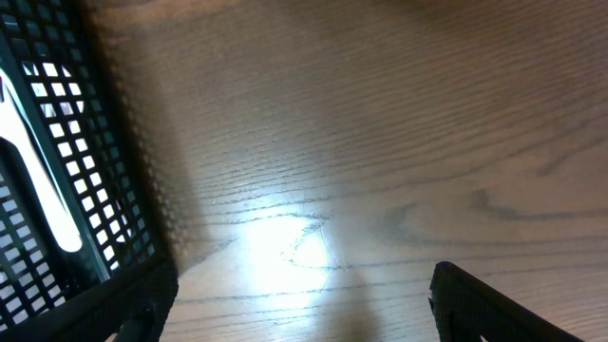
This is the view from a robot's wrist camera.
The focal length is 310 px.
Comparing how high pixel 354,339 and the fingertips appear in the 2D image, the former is lower.
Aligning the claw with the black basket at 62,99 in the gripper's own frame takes 0.152 metres left and 0.031 metres up.
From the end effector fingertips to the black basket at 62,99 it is 0.197 metres.
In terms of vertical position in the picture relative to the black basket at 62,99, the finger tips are further down.
